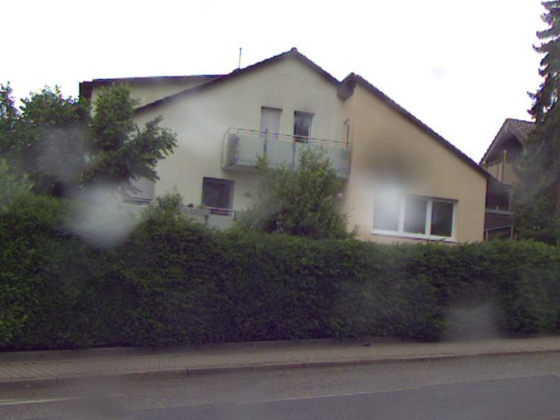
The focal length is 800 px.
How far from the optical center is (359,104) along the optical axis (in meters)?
29.2

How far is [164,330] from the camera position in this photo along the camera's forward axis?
15.0m

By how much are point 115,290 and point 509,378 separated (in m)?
7.02

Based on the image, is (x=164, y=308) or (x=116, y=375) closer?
(x=116, y=375)

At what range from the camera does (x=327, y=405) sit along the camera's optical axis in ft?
55.0

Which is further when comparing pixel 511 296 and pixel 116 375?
pixel 511 296

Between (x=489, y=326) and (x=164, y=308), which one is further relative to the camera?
(x=489, y=326)

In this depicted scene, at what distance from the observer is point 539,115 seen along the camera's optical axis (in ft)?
111

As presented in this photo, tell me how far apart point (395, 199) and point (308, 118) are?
442cm

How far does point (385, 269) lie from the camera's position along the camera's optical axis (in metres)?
17.9

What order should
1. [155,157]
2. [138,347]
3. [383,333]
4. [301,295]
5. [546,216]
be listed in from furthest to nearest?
[546,216] → [155,157] → [383,333] → [301,295] → [138,347]

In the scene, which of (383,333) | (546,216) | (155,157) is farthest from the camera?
(546,216)

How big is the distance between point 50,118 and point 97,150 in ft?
7.47

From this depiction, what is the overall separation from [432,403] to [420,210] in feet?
68.1

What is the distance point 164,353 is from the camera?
46.8 ft

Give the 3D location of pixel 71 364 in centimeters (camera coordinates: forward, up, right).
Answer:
(1248, -234, -331)

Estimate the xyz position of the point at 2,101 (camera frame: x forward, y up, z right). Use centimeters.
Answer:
(2466, 320, -855)

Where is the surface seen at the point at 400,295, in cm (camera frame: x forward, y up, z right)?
(1805, -187, 270)

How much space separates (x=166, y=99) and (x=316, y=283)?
14005 mm

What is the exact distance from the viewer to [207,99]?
29.3 metres

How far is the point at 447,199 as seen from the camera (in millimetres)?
29828

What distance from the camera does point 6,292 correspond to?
43.7ft

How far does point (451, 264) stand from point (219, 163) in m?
12.4
